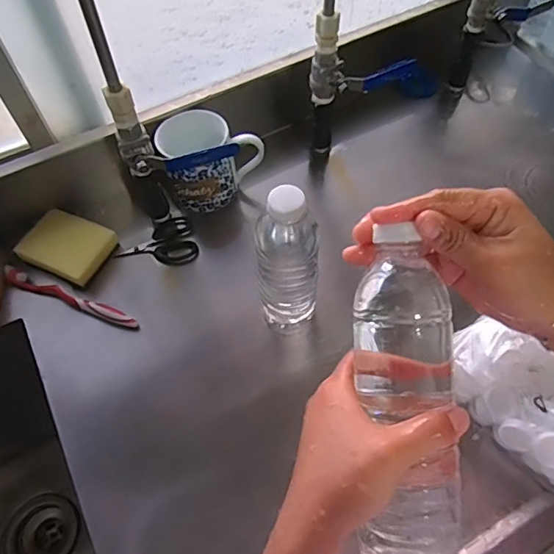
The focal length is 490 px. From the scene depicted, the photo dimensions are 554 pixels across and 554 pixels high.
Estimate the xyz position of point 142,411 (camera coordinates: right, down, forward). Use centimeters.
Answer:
(-14.7, 14.6, 53.8)

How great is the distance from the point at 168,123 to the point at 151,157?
97 millimetres

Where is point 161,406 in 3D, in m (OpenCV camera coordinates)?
(-0.126, 0.142, 0.540)

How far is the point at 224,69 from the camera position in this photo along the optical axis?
28.77 inches

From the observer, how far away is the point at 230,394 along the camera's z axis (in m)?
0.552

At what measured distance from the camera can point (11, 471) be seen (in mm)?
879

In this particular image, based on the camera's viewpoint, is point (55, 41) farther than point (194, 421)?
Yes

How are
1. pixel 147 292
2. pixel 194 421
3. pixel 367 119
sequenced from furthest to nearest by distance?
pixel 367 119 > pixel 147 292 > pixel 194 421

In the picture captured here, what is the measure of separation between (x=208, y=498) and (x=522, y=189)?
56.3cm

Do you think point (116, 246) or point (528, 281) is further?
point (116, 246)

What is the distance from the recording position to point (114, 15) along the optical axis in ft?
1.985

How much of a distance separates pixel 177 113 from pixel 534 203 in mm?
490

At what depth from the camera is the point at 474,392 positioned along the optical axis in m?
0.498

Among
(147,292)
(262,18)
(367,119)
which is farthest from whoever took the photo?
(367,119)

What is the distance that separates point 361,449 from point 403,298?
0.093m

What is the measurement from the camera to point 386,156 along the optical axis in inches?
34.00

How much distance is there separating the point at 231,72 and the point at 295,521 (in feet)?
2.130

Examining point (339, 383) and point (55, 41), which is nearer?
point (339, 383)

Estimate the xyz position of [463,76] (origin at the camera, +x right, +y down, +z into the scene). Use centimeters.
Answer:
(28.1, -30.2, 74.2)

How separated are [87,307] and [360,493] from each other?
42.8cm

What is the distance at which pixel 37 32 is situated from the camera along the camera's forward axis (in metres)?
0.595

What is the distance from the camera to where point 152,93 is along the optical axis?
70.0 centimetres

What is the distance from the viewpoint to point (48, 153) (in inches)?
25.61
